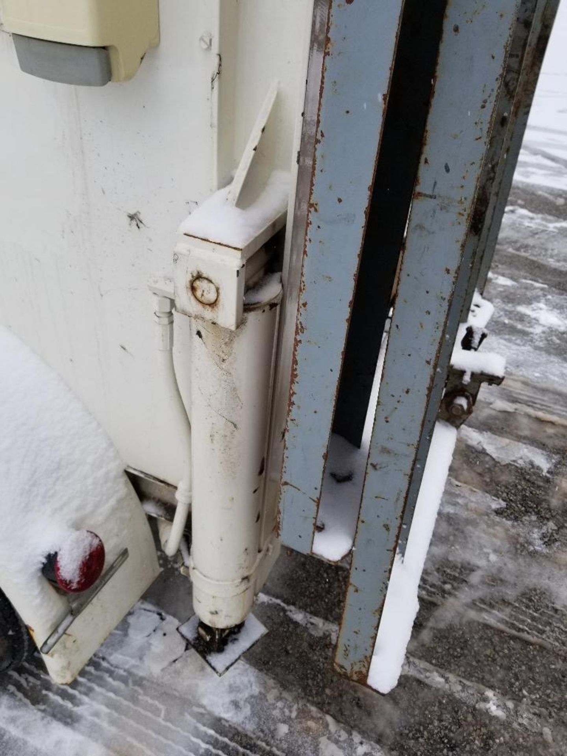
From the camera's point of view, is the outrigger foot pad or the white hydraulic hose farther away?
The more distant is the outrigger foot pad.
How far apart, point to point, are the metal bracket at (82,604) and the white hydraulic hose at (184,424)?
The distance is about 0.4 m.
what depth is the white painted steel column at
Looks like 1.6 m.
What's the camera depth reading for the metal bracket at (82,604)?
That's 1.7 m.
Between pixel (217,240) and the white painted steel column at (231,463), how far is it?
About 0.4 m apart.
Could you estimate how far the red reflector light is from the camera?
1.6 m, roughly.
Pixel (84,274) is it farther from camera than pixel (217,240)? Write 1 for yes and 0 for no.
1
Estimate the distance from the camera to pixel (216,230).
Estimated at 1.3 m.
